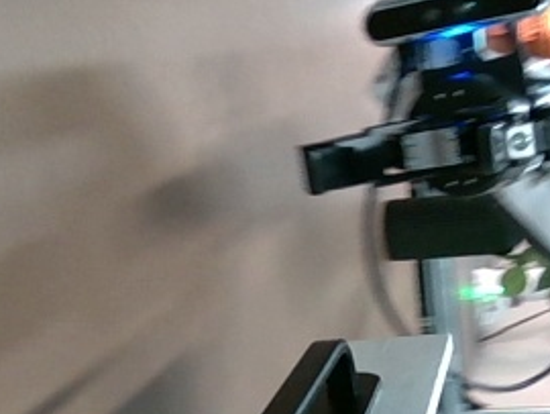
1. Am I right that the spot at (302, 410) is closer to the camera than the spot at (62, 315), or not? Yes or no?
yes
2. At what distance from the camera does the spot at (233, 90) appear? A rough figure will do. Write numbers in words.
twenty-six inches
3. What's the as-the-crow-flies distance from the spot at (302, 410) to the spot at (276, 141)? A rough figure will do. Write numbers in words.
twenty-one inches
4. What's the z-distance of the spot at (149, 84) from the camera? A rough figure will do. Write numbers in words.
twenty-one inches
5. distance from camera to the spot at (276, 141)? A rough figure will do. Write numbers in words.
thirty inches
